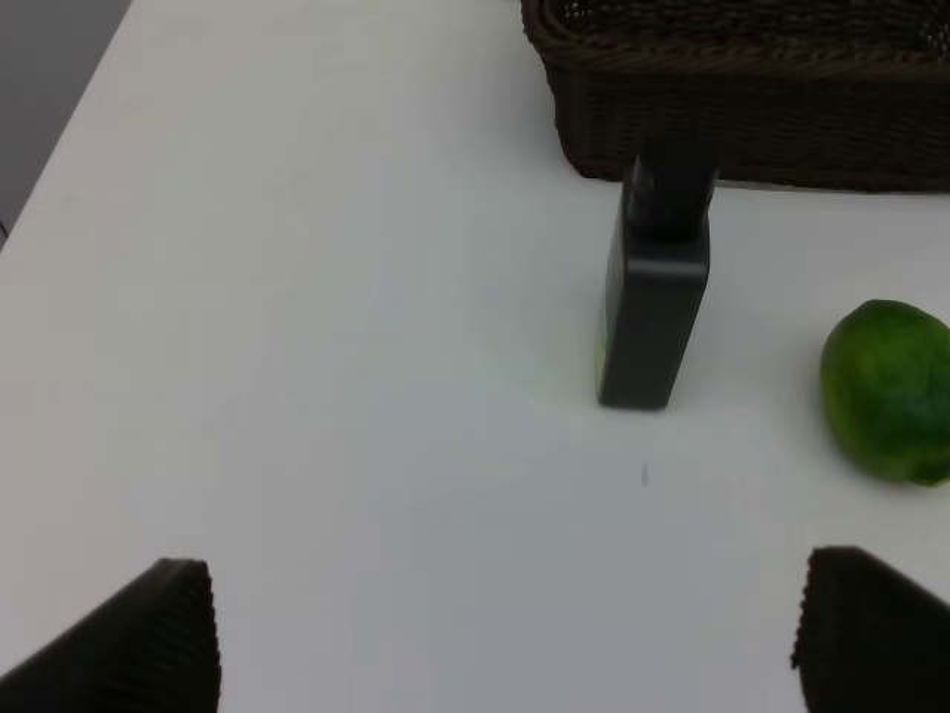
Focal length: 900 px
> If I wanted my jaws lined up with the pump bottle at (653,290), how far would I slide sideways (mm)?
Right 66 millimetres.
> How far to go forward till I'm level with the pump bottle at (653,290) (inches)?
About 9.2 inches.
